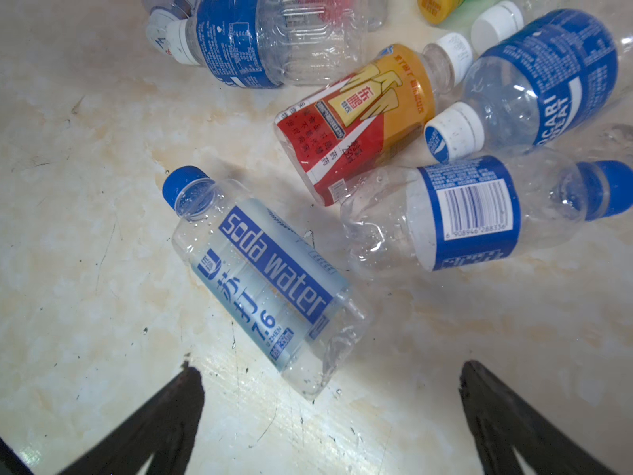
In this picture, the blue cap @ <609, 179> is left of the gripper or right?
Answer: Right
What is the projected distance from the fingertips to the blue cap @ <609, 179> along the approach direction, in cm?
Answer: ~7.3 cm
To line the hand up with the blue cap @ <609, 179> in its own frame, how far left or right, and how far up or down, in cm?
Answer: 15.0 cm to the right / 4.4 cm up
